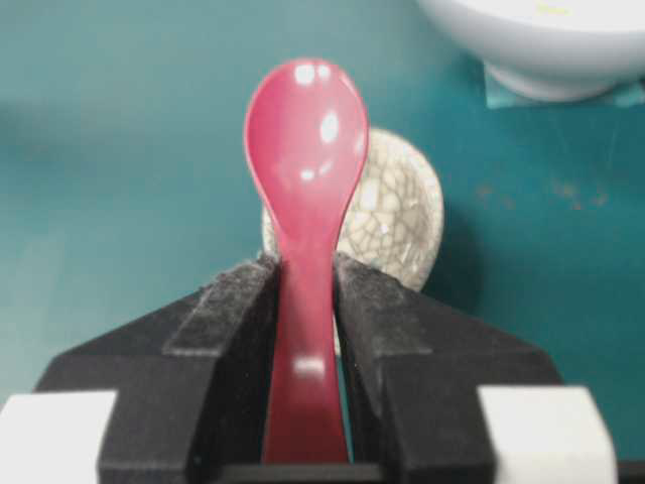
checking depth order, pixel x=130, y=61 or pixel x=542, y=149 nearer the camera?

pixel x=542, y=149

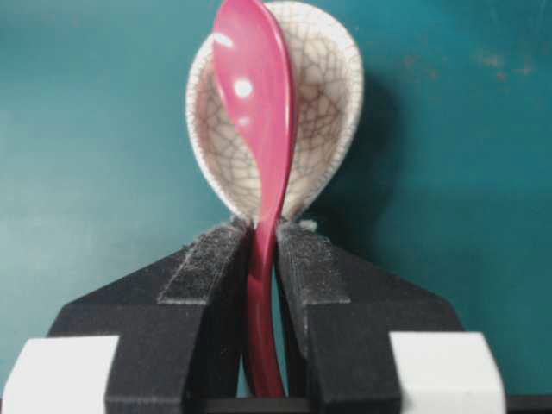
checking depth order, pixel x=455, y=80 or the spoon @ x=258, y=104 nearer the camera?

the spoon @ x=258, y=104

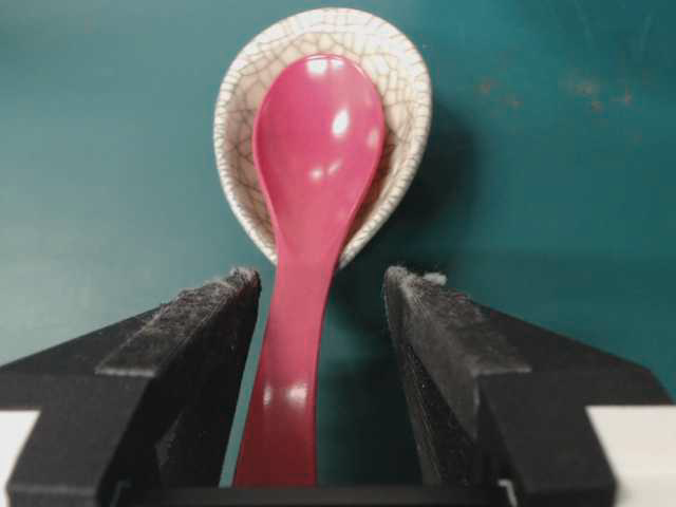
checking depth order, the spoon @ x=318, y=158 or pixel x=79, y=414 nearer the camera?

pixel x=79, y=414

